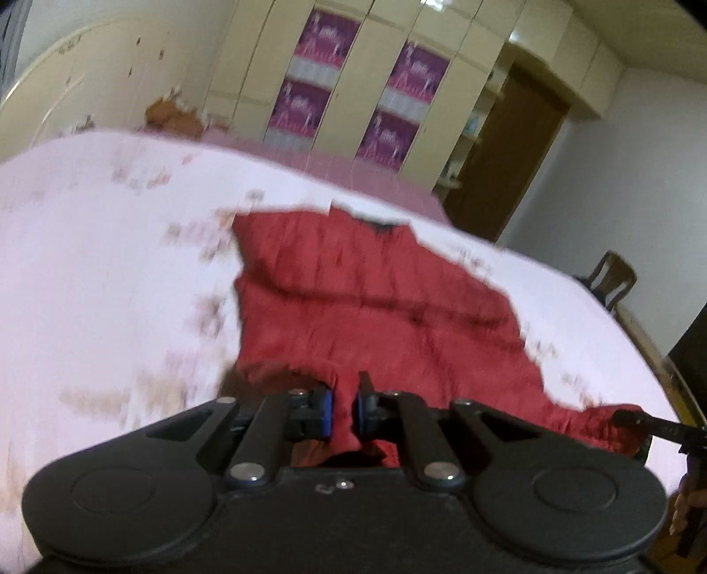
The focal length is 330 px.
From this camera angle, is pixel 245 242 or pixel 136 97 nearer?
pixel 245 242

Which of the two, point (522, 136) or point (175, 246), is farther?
point (522, 136)

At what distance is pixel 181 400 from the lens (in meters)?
0.222

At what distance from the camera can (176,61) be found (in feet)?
4.185

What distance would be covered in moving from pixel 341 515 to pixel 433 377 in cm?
29.9

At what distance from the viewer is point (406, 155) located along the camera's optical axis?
2415mm

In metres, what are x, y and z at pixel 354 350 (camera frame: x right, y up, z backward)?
(0.007, -0.048, -0.323)

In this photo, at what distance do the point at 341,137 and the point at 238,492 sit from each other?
259.7 cm

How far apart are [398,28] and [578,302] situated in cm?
223.9

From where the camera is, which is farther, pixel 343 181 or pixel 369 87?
pixel 369 87

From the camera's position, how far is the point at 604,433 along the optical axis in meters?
0.270

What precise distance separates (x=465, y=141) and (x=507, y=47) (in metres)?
1.051

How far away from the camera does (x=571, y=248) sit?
245.8 cm

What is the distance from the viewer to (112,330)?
237mm

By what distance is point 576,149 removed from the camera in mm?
2450

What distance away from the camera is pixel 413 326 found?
1.324 feet

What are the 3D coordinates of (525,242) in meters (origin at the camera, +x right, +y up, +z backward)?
(1.885, 0.630, -3.084)

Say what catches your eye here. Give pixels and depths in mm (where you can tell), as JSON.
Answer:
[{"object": "wooden chair", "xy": [614, 277], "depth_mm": 1877}, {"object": "red quilted jacket", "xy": [375, 304], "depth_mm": 400}, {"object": "brown door", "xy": [508, 149], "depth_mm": 2762}, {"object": "cream headboard", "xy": [80, 88]}, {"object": "pink floral bed", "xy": [101, 265], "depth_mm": 285}]
